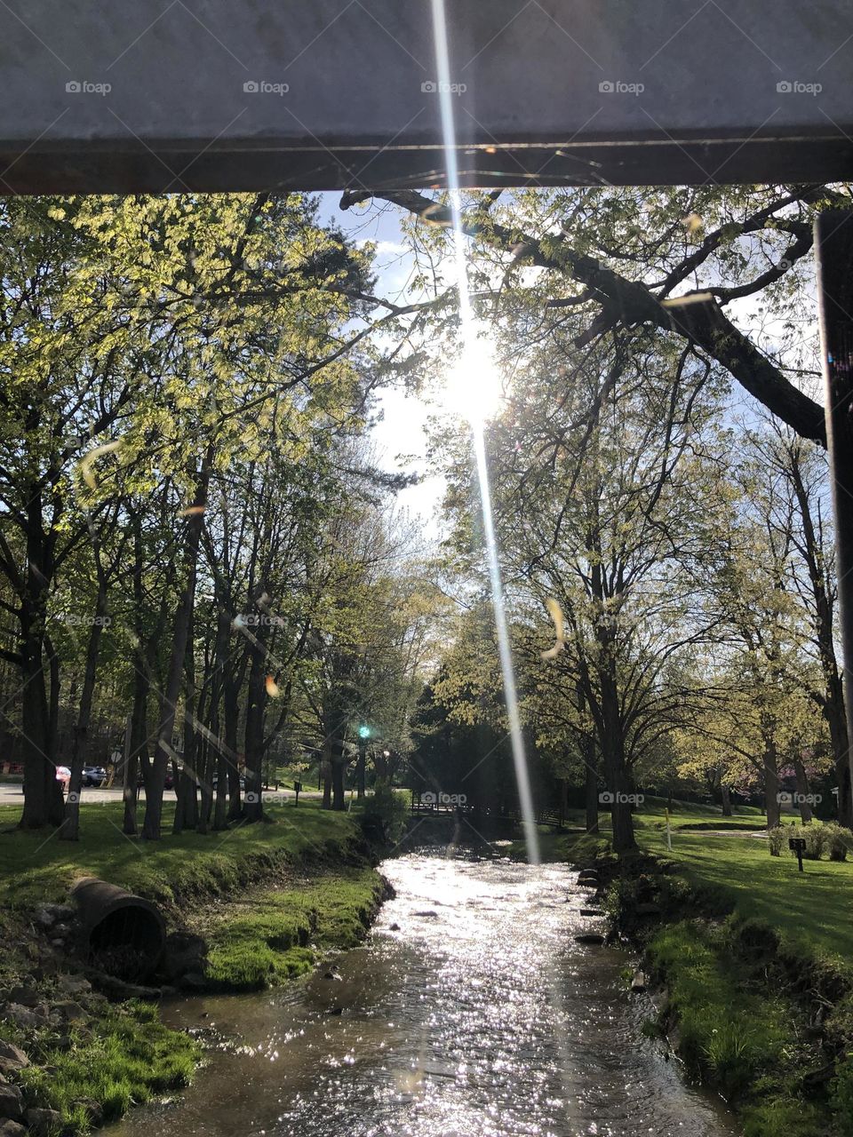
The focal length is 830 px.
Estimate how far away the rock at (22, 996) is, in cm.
913.3
